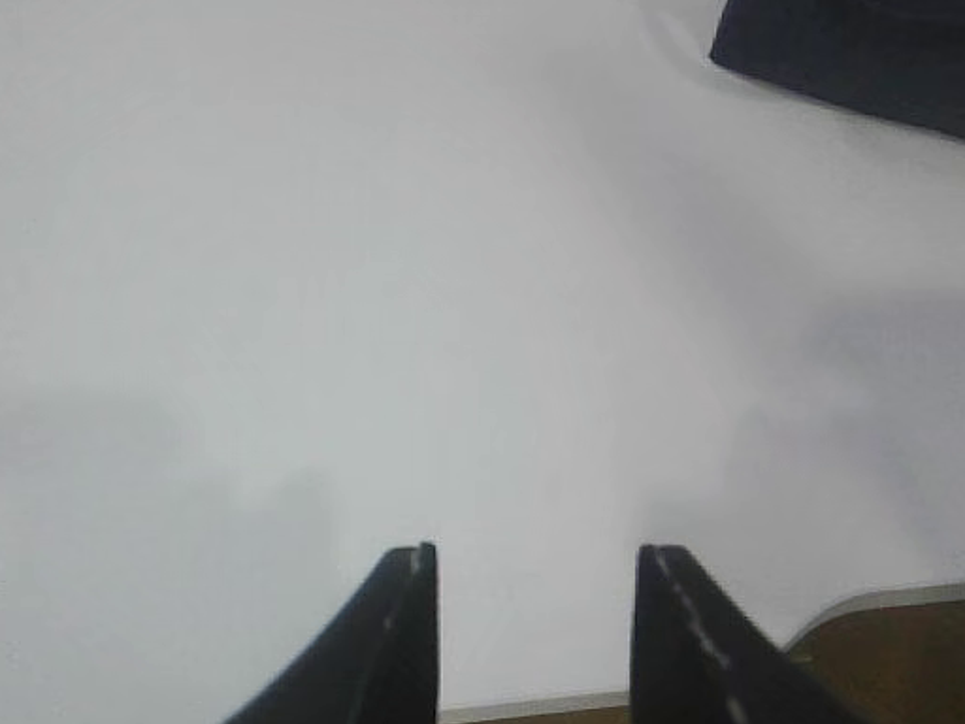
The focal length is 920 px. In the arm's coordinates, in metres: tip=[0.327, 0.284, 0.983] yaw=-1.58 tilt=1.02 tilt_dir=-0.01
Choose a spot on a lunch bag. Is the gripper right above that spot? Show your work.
Lunch bag: pixel (935, 40)
Going straight down, the gripper lands: below the picture
Offset right in the picture ≈ 0.183 m
Offset up in the picture ≈ 0.333 m
Picture right, in the arm's axes = (cos(yaw), sin(yaw)) = (cos(-1.58), sin(-1.58)) = (-0.009, -1.000)
Picture up, in the arm's axes = (-sin(yaw), cos(yaw)) = (1.000, -0.009)
Move = offset right × picture right + offset up × picture up = 0.183 × (-0.009, -1.000) + 0.333 × (1.000, -0.009) = (0.331, -0.186) m
New position = tip + move = (0.327, 0.284) + (0.331, -0.186) = (0.658, 0.098) m
Length of the move = √(0.331² + (-0.186)²) = 0.380 m
Lined up (within 0.02 m)? 0.380 ≥ 0.02, so no
